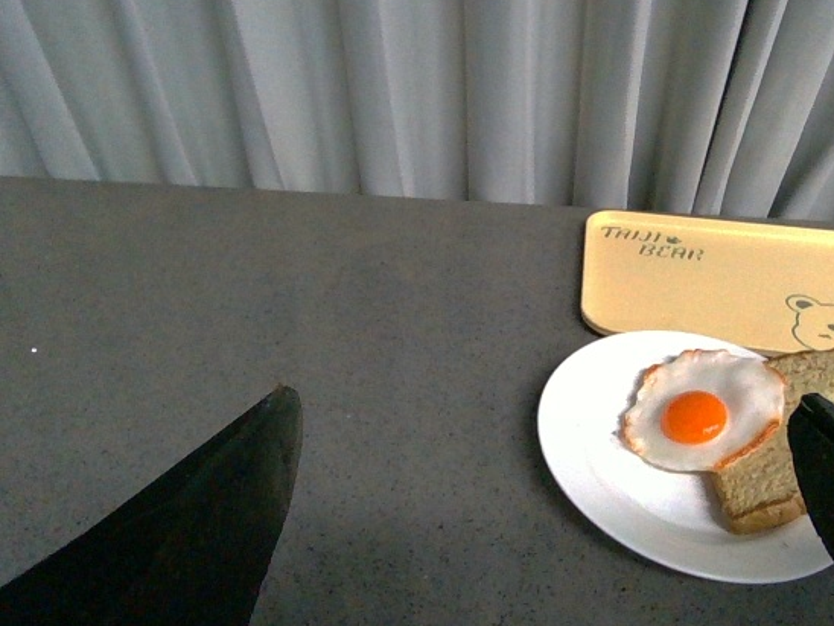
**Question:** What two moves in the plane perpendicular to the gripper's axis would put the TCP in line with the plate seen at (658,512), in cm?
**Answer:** It's 9.3 cm to the right and 22.9 cm down.

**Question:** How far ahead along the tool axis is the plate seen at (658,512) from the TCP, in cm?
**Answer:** Roughly 16.5 cm.

